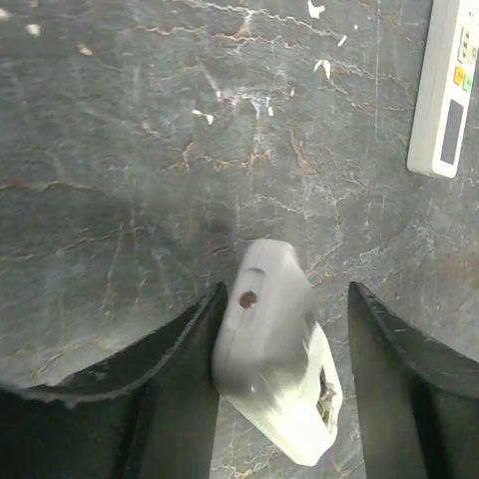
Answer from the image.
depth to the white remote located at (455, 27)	10 in.
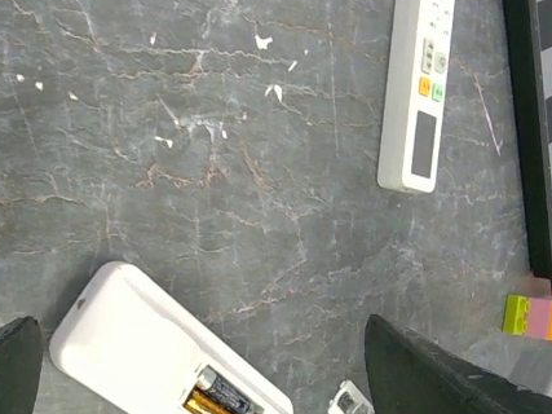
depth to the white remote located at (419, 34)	13 in.
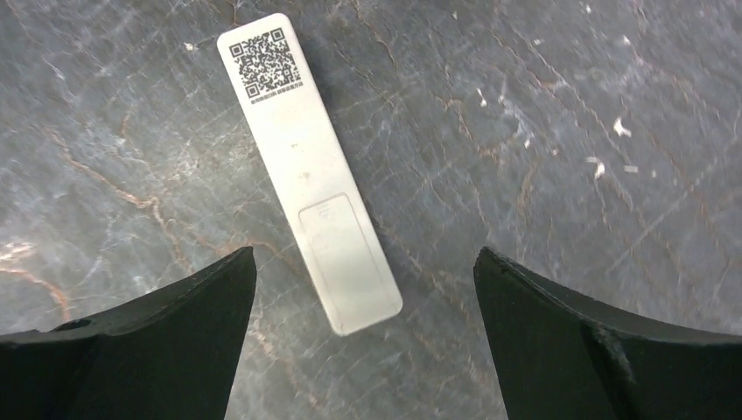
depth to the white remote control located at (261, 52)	7 in.
